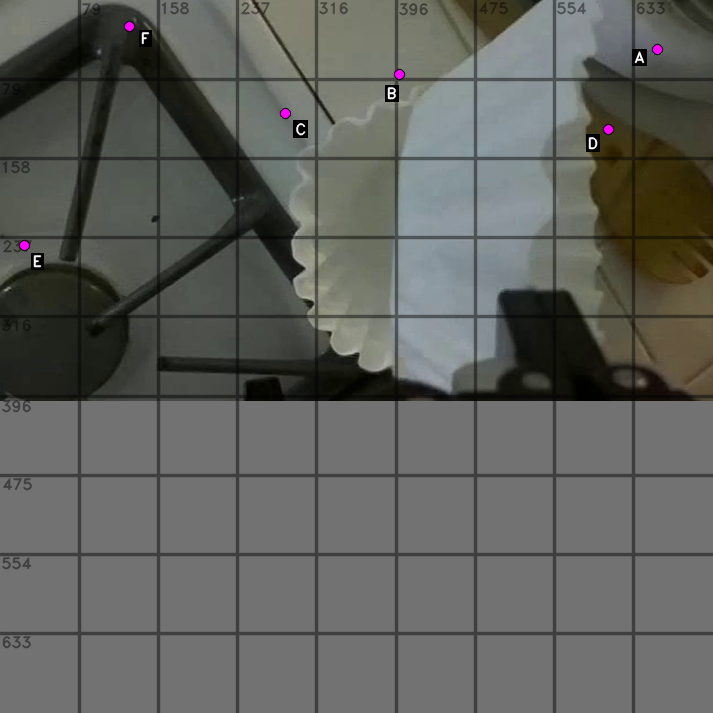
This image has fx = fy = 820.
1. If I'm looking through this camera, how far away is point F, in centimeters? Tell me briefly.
38.2 cm, roughly.
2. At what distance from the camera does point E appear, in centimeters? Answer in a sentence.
Point E sits about 42.6 cm away.
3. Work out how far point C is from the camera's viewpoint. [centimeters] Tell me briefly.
Approximately 41.9 cm.
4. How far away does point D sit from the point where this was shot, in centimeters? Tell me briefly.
Maybe 45.2 cm.
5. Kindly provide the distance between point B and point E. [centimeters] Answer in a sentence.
My estimate is 21.1 cm.
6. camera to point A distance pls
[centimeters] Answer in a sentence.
Point A sits about 40.8 cm away.
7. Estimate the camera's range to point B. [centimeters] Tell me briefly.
Looks like 42.8 cm.
